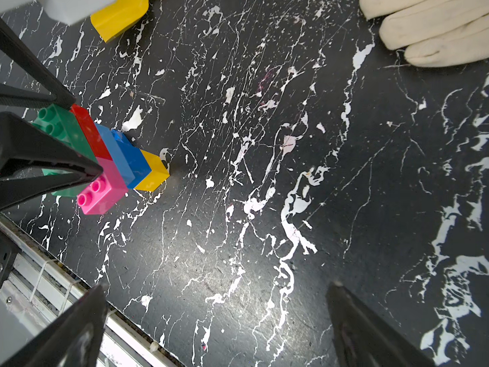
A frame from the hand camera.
Q: Suppose the yellow shovel and the work glove swapped positions. From the camera's view, which side of the work glove would the yellow shovel sit on, right or left?
A: right
Q: Rejecting the object shown lower in the frame, which of the pink brick at (104, 192) or the work glove would be chosen?
A: the work glove
Q: Which of the yellow shovel or the pink brick at (104, 192) would a wiper moving downward from the image's top border reach sooner?
A: the yellow shovel
Q: Suppose someone stood far beyond both objects, looking straight back toward the camera. Which would be nearer to them, the yellow shovel or the work glove?
A: the yellow shovel
Q: If the work glove were pushed sideways toward the image's nearest edge, would it go left or right?
A: right
Q: For a time-of-flight sensor at the lens, would the yellow shovel or the work glove return its echo later? Answer the work glove or the yellow shovel.
A: the yellow shovel
